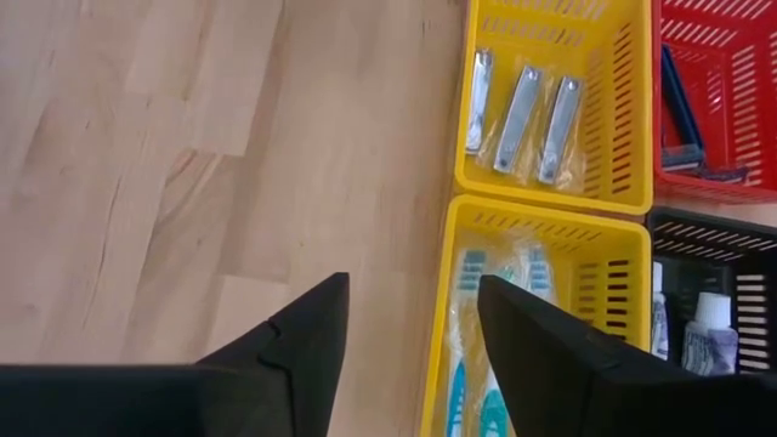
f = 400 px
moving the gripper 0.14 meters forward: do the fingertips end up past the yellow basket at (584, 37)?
no
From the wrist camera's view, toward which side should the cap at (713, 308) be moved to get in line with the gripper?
left
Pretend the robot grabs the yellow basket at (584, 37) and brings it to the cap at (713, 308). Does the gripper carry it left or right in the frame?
right
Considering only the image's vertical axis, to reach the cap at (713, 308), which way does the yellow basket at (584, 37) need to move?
down
